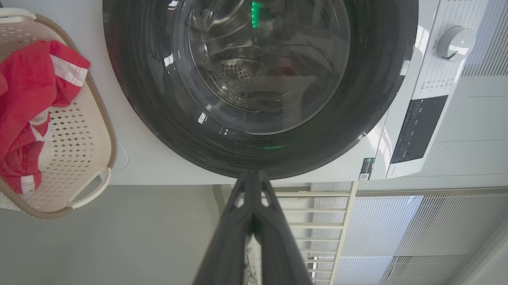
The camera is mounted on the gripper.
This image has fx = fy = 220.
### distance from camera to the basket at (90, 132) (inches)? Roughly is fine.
Approximately 19 inches

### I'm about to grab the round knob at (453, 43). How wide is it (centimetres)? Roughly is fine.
Approximately 5 centimetres

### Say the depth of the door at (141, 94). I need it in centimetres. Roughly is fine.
Approximately 40 centimetres

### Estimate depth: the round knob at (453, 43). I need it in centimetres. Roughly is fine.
Approximately 36 centimetres

